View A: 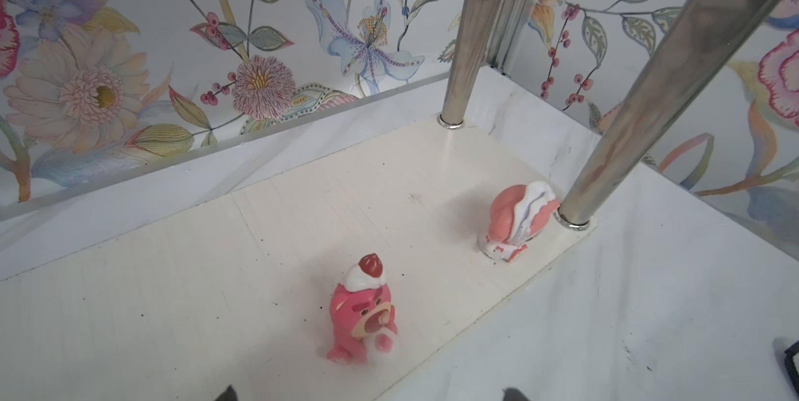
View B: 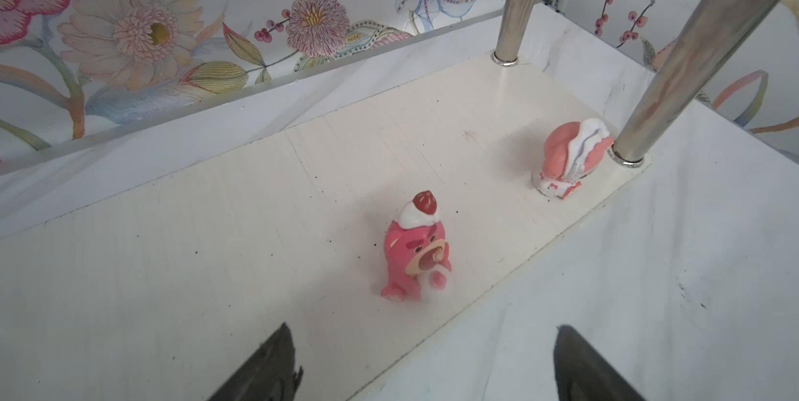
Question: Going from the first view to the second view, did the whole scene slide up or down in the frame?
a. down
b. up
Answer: b. up

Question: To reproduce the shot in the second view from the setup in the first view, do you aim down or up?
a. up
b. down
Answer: b. down

